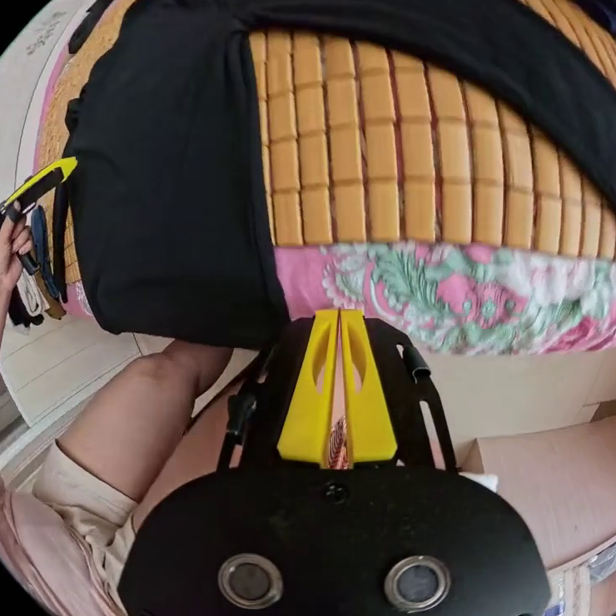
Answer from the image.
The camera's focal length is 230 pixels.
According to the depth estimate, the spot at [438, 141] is 4.2 inches from the camera.
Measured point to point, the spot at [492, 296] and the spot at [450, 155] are 3.9 inches apart.
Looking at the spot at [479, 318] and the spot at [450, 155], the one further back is the spot at [479, 318].
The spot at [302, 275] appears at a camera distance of 6.9 inches.
